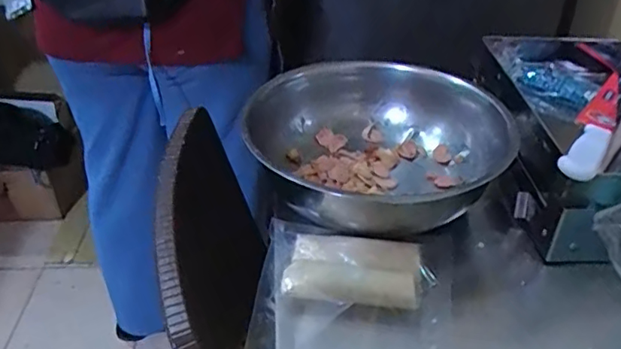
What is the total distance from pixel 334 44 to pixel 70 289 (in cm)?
88.9

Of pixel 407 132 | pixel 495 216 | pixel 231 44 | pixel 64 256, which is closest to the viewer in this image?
pixel 495 216

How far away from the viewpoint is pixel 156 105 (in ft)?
2.809

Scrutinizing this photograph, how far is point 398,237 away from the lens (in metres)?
0.496

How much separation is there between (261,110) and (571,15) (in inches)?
38.74

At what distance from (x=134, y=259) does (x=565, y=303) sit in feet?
3.068

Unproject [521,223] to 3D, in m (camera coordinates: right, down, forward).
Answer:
(0.202, 0.047, 0.538)

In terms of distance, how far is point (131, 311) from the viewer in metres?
1.264

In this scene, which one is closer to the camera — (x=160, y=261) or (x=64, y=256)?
(x=160, y=261)

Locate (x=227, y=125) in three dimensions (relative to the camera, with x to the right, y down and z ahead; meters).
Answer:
(-0.136, -0.079, 0.916)

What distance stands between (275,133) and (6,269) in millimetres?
1287

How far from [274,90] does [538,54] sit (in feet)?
1.168

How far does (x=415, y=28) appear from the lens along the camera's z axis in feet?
3.751

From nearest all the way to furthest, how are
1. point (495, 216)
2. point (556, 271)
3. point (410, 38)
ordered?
point (556, 271), point (495, 216), point (410, 38)

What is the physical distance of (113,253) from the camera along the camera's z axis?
3.921 feet

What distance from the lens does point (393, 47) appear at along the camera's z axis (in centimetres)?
116.4

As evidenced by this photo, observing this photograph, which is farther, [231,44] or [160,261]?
[231,44]

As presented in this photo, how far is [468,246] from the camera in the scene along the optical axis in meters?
0.565

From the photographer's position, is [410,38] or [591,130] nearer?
[591,130]

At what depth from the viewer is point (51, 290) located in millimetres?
1415

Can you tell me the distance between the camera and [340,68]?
0.623 metres

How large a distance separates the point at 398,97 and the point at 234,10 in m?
0.448

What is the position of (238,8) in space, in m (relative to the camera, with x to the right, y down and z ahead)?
(-0.123, -0.284, 0.960)
